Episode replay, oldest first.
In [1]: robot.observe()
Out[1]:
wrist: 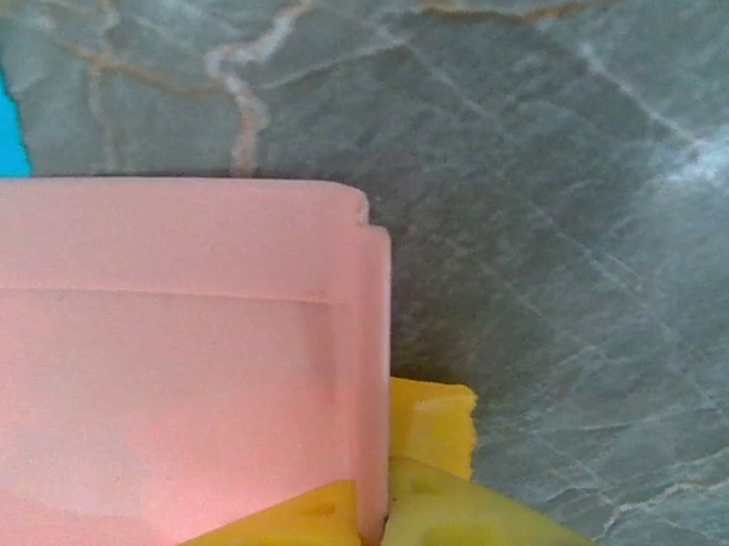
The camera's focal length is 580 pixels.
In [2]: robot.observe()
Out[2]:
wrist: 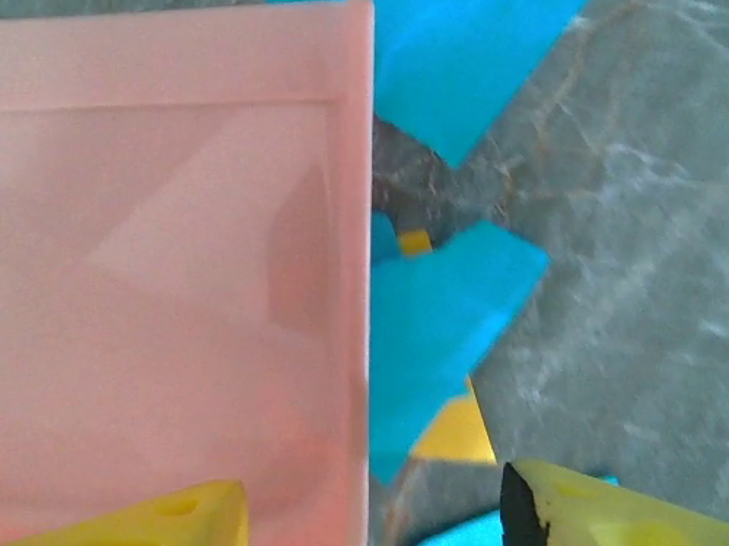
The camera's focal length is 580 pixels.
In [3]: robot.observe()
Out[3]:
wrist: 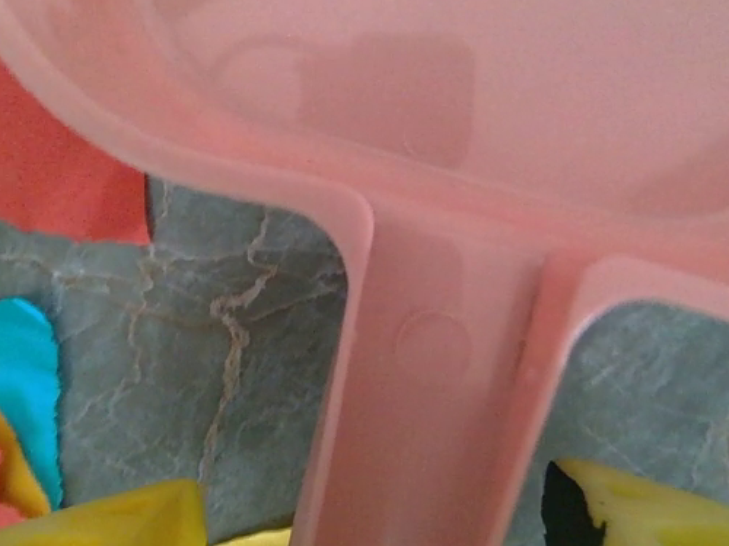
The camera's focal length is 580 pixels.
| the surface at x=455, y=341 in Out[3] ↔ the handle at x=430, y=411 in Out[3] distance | 1.1 cm |
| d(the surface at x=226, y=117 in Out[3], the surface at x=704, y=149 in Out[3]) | 7.8 cm |
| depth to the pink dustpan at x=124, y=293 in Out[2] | 12.3 cm |
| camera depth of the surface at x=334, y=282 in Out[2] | 11.6 cm |
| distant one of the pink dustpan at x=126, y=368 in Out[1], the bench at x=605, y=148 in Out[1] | the pink dustpan |
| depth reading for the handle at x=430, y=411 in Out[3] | 7.9 cm |
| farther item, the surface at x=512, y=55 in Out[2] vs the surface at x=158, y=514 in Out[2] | the surface at x=512, y=55 in Out[2] |
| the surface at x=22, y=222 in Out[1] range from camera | 7.6 cm |
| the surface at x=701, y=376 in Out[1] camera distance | 7.8 cm |
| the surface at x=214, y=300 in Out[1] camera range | 7.7 cm |
